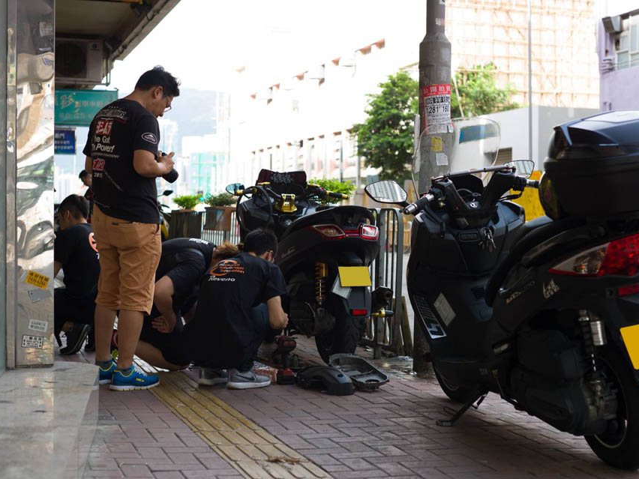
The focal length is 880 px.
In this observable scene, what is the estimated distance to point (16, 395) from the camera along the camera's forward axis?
4183 mm

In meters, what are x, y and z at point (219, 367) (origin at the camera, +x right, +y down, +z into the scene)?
(-0.67, 0.85, 5.89)

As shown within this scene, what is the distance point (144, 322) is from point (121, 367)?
638mm

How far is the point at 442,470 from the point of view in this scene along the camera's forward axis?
4.14 meters

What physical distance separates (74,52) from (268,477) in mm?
13101

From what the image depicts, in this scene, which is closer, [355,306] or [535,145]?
[355,306]

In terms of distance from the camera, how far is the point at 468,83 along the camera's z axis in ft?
178

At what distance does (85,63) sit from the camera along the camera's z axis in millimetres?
15651

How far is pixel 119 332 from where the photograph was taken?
5582 mm

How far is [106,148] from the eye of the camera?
5599 mm

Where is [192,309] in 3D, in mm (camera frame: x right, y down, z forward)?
(-960, 527, 6680)

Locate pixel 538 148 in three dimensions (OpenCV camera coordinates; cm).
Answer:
(1089, -456, 4378)

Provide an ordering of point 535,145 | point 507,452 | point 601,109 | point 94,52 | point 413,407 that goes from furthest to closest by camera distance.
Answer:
point 535,145 → point 601,109 → point 94,52 → point 413,407 → point 507,452

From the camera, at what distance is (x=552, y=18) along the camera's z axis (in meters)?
67.5

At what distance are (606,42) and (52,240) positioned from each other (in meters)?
33.5

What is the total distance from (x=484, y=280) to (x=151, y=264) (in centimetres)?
209

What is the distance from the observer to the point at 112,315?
5669 millimetres

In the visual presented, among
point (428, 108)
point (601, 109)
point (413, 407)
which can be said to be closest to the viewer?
point (413, 407)

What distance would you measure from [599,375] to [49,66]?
340cm

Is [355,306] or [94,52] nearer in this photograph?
[355,306]

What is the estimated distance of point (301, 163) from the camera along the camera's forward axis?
65.0 metres

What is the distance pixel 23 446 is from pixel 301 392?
110 inches

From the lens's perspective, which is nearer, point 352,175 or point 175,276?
point 175,276
